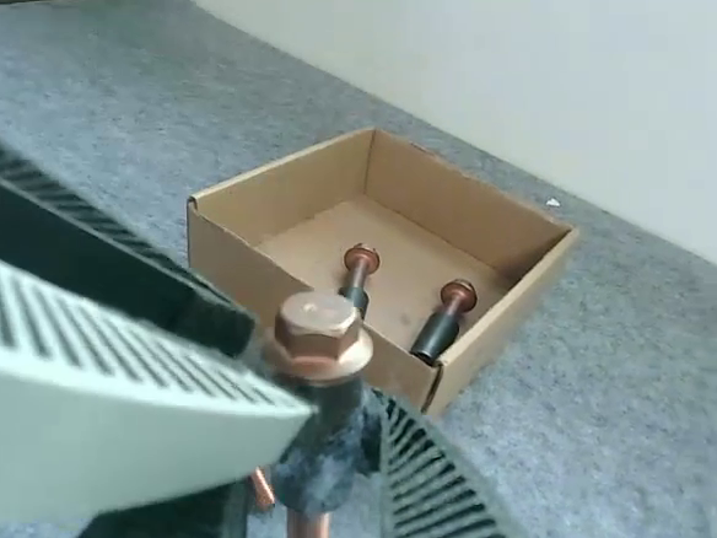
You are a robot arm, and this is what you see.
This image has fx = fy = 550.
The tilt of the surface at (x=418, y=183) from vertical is 3°.
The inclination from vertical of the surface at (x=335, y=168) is 2°.
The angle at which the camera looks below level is 38°.
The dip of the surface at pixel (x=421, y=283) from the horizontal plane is 1°.
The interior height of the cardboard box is 0.048 m.
